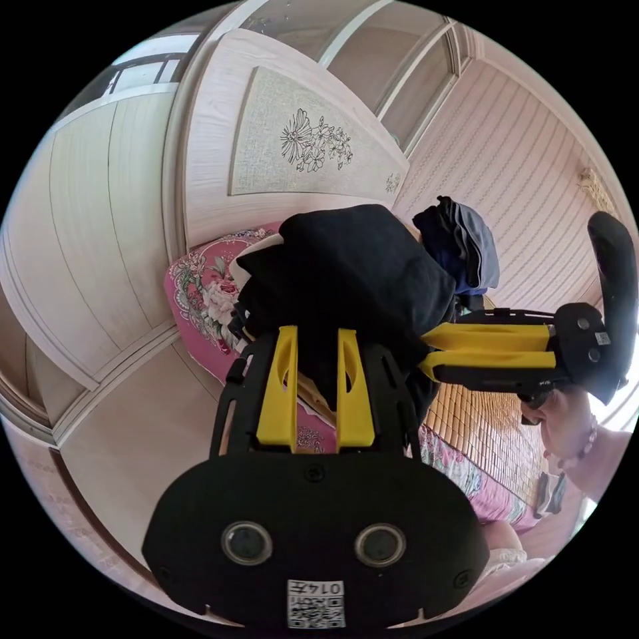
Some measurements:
[INFO] depth at the point at (478, 269): 35.3cm
[INFO] the point at (434, 459) camera distance: 30.3cm
[INFO] the point at (337, 196) camera distance: 79.2cm
[INFO] the point at (311, 202) or the point at (353, 468) nearer camera: the point at (353, 468)
